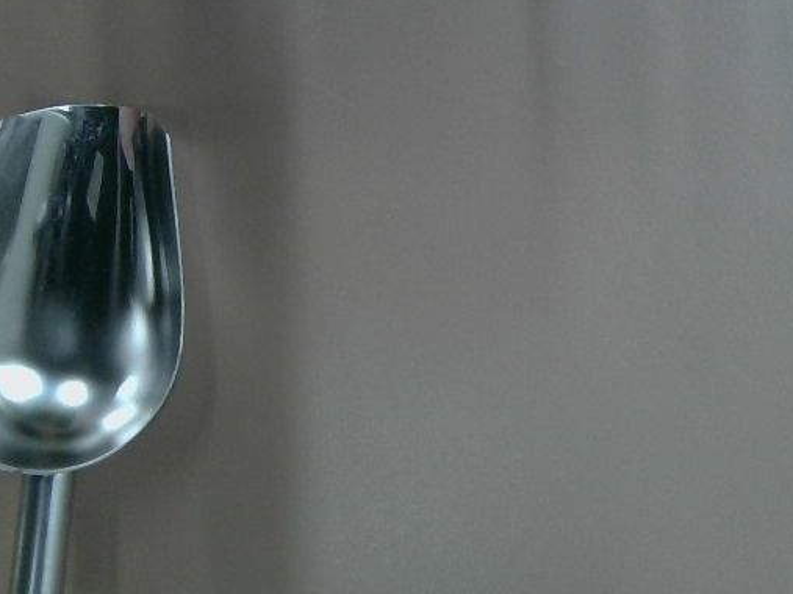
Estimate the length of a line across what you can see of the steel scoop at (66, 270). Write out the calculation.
Real span ≈ 16.9 cm
Opposite edges: (66, 105), (66, 535)
Apparent span = 535 - 105 = 430 px
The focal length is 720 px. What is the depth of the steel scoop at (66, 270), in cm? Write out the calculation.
Depth = focal length * real span / apparent span = 720 * 16.9 / 430 = 28.3 cm
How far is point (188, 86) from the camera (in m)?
0.313
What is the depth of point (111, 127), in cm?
29.6
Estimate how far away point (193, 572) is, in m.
0.318
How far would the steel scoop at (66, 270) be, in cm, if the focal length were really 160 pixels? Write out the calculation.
Depth = focal length * real span / apparent span = 160 * 16.9 / 430 = 6.3 cm
